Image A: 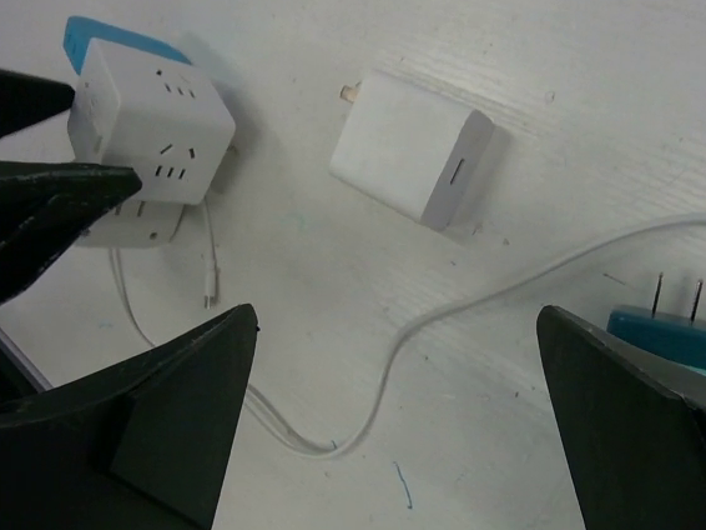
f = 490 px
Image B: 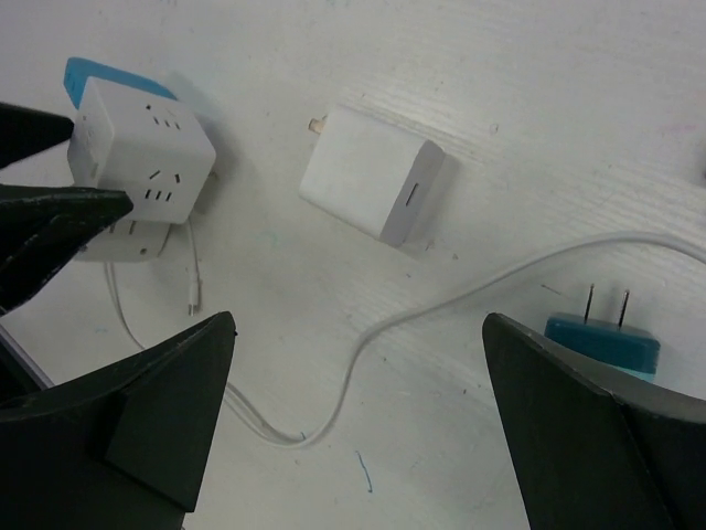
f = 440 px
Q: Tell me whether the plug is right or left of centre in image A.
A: right
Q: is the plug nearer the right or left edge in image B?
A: right
